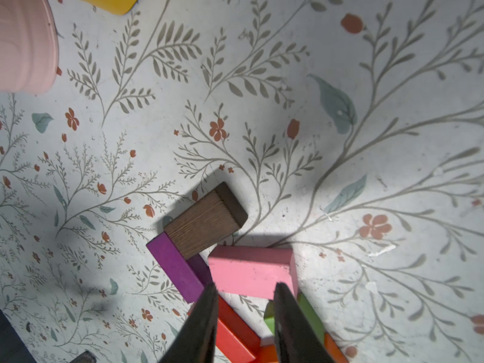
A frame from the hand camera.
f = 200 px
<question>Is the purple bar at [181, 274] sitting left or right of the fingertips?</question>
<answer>left</answer>
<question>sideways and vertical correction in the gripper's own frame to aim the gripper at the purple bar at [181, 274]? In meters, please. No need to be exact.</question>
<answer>0.05 m left, 0.05 m down</answer>
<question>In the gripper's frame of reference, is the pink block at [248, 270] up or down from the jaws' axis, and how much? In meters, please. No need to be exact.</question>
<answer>0.02 m down</answer>
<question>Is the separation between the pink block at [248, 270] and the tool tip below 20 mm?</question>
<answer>no</answer>
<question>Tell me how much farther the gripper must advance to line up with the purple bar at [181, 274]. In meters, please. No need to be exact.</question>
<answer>0.05 m</answer>
